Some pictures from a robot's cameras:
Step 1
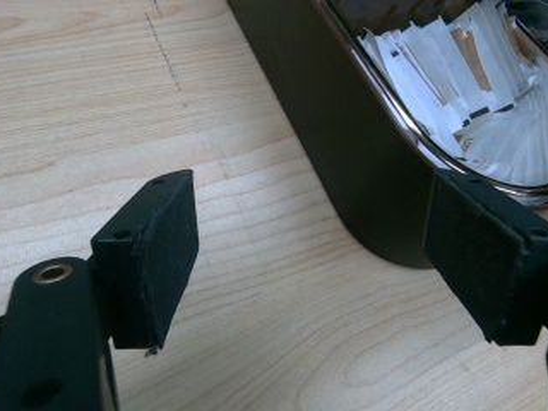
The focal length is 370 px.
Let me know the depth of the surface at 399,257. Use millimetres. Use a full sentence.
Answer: The camera is separated from the surface at 399,257 by 163 mm.
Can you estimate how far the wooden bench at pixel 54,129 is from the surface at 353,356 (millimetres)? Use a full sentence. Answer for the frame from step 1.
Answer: From the surface at 353,356 to the wooden bench at pixel 54,129 it is 164 mm.
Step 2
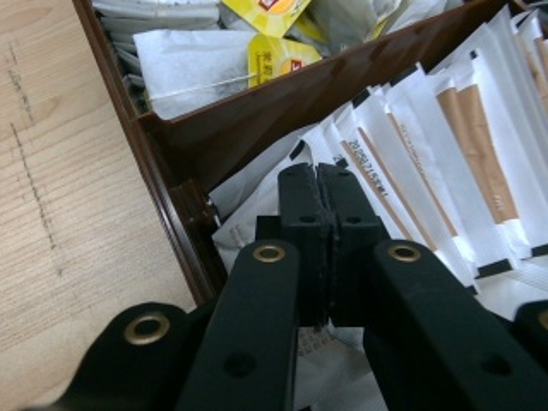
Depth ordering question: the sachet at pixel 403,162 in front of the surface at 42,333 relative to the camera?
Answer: Yes.
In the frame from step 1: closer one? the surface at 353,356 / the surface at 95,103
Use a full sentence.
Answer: Measured from the camera, the closer of the surface at 353,356 and the surface at 95,103 is the surface at 353,356.
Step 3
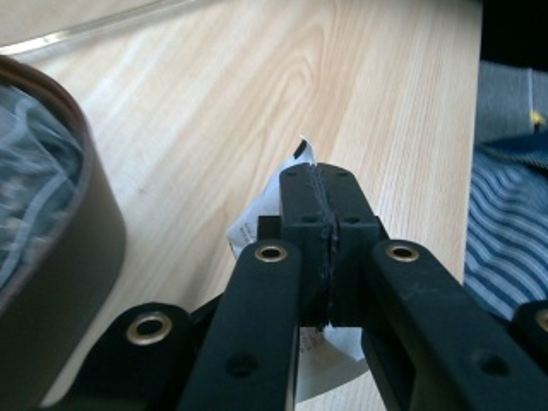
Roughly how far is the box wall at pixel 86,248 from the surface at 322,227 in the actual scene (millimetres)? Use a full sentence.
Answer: The segment joining the box wall at pixel 86,248 and the surface at 322,227 has a length of 78 mm.
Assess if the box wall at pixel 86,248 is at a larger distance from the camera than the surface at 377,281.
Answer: Yes.
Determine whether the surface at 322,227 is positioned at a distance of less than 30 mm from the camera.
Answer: No.
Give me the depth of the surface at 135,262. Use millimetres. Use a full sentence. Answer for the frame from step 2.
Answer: The depth at the surface at 135,262 is 140 mm.
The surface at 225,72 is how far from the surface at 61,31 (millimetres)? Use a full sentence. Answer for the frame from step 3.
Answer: Between the surface at 61,31 and the surface at 225,72, the distance is 94 mm.
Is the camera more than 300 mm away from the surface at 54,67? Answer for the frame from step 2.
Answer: No.
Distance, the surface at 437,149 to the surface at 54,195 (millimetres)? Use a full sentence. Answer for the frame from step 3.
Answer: As the crow flies, the surface at 437,149 to the surface at 54,195 is 198 mm.
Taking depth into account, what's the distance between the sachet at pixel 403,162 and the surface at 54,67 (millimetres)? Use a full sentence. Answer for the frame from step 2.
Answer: The surface at 54,67 lies at a distance from the sachet at pixel 403,162 of about 164 mm.
